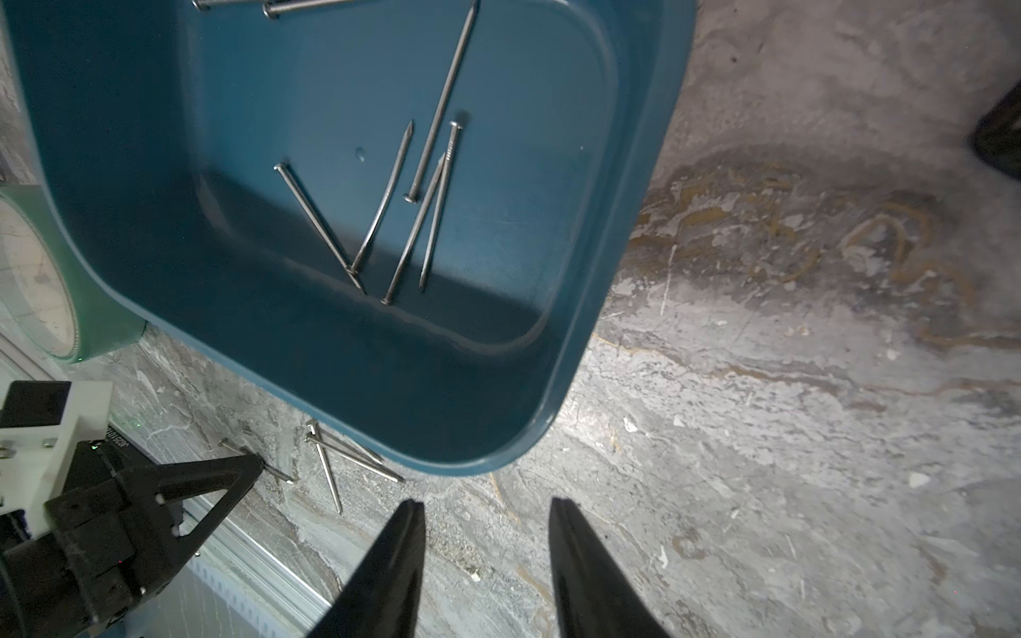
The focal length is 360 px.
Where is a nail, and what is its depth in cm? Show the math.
Pixel: (406, 140)
Edges: (354, 273), (413, 125)
Size in pixels = √((413 - 354)² + (273 - 125)²) = 159 px
Actual size ≈ 7.8 cm
Depth = focal length × actual size / size in pixels = 360 × 7.8 / 159 = 17.7 cm
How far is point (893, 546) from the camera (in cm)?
14.6
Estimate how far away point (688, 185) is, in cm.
13.7
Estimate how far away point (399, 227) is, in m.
0.180
